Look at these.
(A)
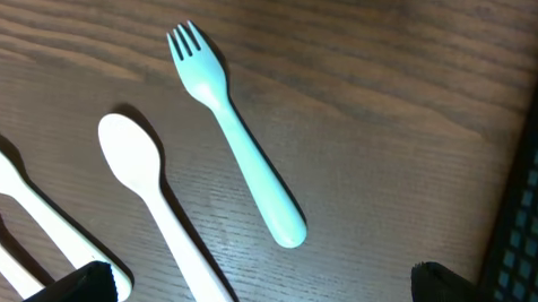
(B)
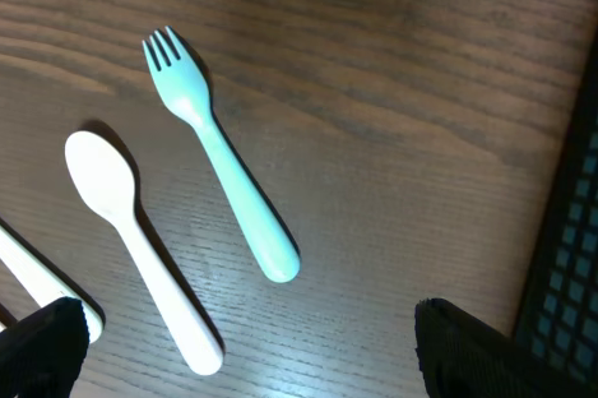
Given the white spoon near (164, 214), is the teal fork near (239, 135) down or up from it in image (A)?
up
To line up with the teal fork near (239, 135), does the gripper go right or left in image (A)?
left
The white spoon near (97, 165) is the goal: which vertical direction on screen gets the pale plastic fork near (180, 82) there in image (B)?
down
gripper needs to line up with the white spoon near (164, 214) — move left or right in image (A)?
left
